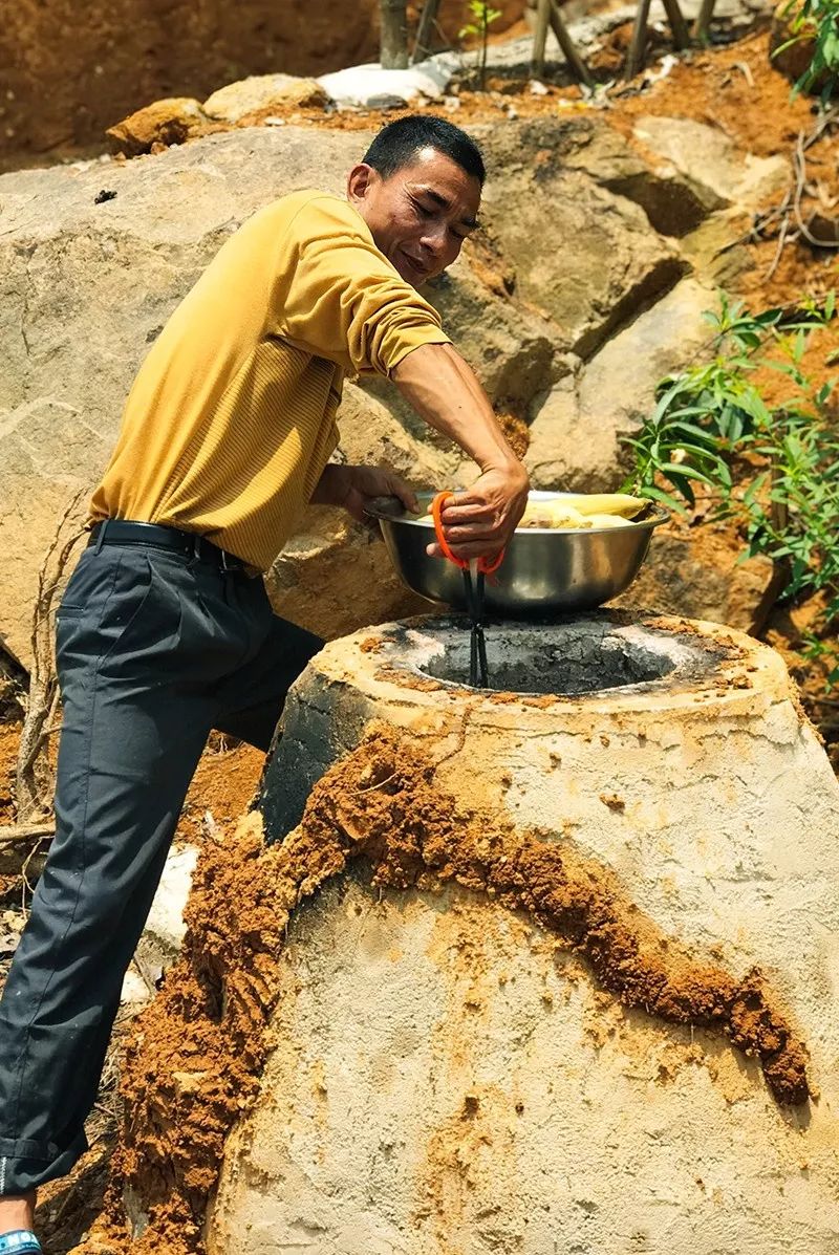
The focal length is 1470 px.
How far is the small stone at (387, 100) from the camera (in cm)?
636.7
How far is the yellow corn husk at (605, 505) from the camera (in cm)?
313.9
